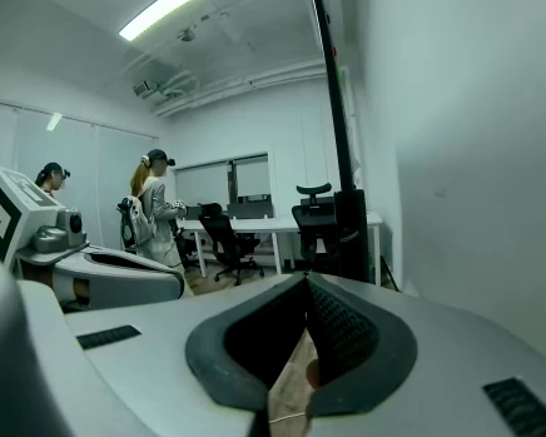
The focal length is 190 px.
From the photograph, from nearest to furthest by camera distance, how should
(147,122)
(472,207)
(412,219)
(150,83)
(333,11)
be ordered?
(472,207), (412,219), (333,11), (150,83), (147,122)

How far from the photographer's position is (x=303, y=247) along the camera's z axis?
2044 millimetres

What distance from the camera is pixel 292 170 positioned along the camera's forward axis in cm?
263.3

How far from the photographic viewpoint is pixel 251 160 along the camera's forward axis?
9.735ft

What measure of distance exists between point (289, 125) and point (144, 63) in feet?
8.290

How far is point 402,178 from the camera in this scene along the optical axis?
1.218m

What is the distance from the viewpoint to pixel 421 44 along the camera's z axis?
0.473 m

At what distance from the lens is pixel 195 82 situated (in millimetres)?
2568

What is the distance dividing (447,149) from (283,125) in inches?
93.94

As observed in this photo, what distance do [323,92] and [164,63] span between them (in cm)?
292.5

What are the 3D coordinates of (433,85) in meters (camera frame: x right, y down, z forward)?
(0.699, -0.559, 0.510)

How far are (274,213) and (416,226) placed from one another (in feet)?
6.571

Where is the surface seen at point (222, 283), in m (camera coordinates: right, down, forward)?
(-0.689, 0.886, 2.591)

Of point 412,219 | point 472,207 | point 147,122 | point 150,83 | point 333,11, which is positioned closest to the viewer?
point 472,207

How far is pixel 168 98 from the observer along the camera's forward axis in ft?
9.837

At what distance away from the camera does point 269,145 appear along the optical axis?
8.897 ft

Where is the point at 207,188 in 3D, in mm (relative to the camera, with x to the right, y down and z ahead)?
(-1205, -517, 3400)

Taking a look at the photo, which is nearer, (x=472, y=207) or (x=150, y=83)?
(x=472, y=207)

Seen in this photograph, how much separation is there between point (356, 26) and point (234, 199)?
11.027 feet

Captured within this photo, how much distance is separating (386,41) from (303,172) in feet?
6.142

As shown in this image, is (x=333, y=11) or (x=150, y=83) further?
(x=150, y=83)

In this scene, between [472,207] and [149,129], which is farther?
[149,129]

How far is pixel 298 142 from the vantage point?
253.2cm
